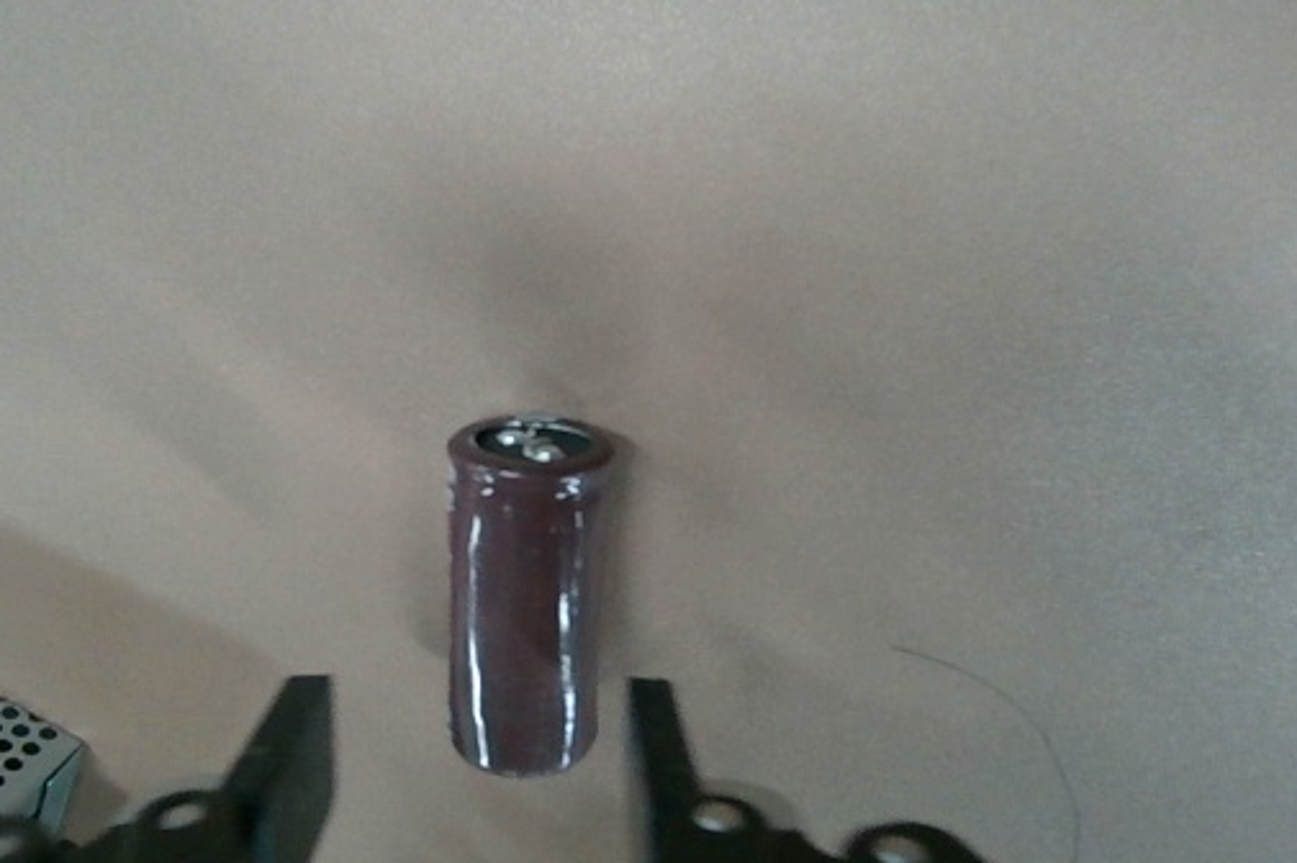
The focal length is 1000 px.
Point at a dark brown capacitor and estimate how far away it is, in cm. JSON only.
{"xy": [527, 594], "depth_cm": 17.0}
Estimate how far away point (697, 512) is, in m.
0.19
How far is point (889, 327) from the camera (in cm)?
17.4
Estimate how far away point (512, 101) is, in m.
0.18
